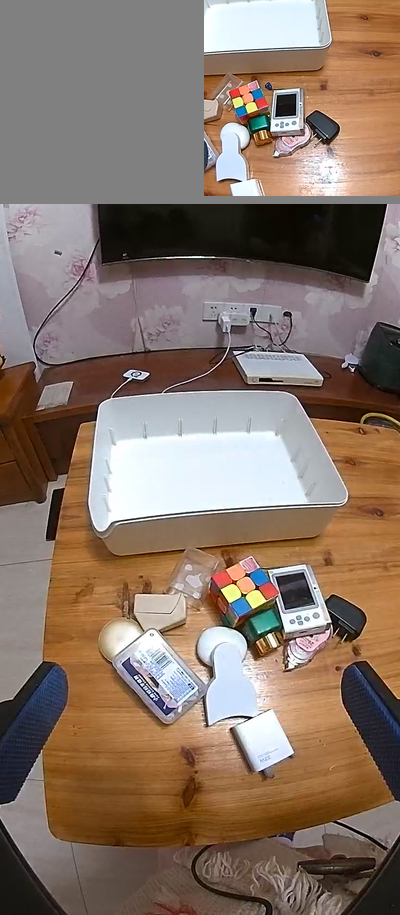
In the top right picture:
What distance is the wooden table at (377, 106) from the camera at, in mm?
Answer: Roughly 426 mm from the viewpoint.
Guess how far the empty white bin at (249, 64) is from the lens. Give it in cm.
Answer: The depth is 42.5 cm.
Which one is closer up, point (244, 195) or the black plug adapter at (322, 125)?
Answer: That's point (244, 195).
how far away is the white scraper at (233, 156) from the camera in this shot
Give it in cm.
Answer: I'd say 35.6 cm.
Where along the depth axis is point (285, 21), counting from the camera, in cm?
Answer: That's 52.1 cm.
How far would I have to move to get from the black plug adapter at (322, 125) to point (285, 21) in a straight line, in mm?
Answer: Roughly 271 mm in a straight line.
